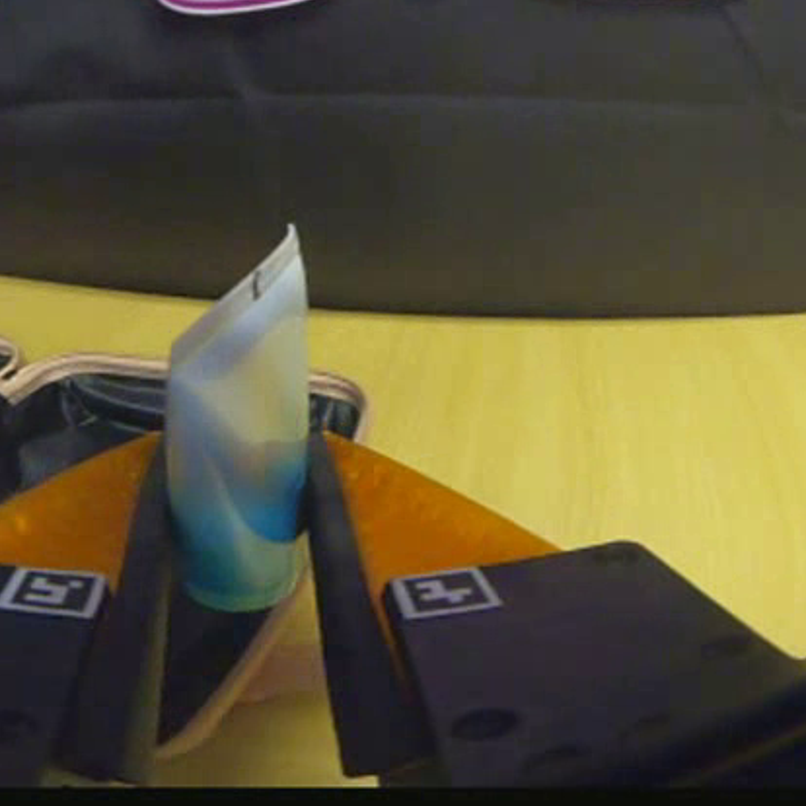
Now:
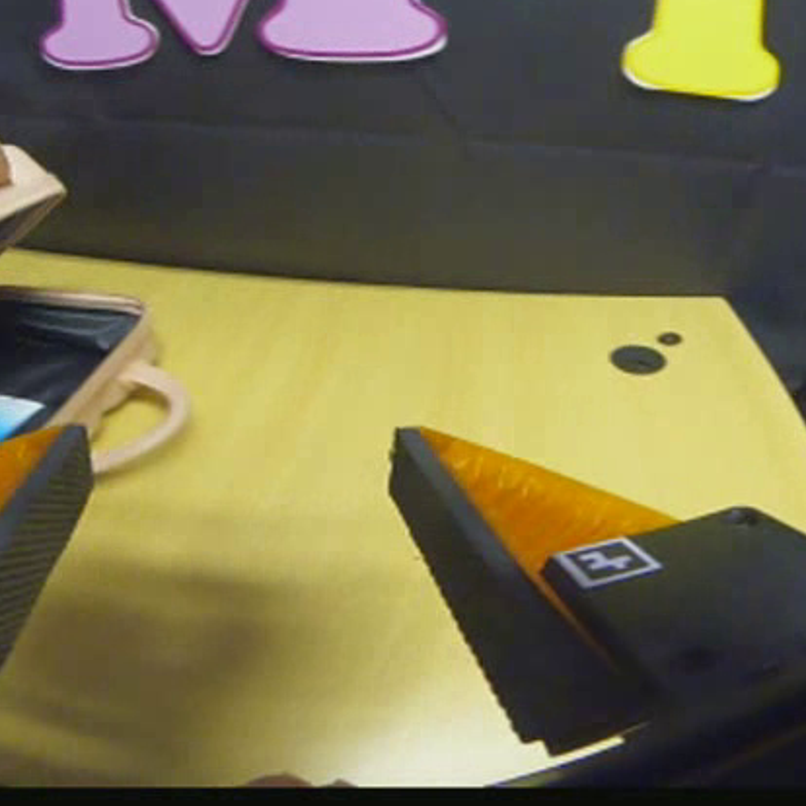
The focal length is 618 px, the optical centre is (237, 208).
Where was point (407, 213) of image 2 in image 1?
[686, 222]
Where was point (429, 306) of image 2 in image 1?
[698, 348]
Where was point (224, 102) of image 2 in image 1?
[445, 62]
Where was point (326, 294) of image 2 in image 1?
[567, 342]
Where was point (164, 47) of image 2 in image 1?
out of view
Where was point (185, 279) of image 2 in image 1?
[368, 330]
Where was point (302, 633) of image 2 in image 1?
out of view
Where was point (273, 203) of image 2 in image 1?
[511, 216]
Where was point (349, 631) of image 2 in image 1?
out of view
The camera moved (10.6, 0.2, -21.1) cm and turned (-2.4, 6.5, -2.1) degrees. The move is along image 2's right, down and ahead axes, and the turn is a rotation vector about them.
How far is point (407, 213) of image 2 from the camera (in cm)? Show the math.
Same point in image 1: (686, 222)
Lens distortion: too large to triangulate
Estimated depth ≈ 59.7 cm
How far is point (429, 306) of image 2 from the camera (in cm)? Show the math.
Same point in image 1: (698, 348)
Lens distortion: too large to triangulate
Estimated depth ≈ 62.2 cm
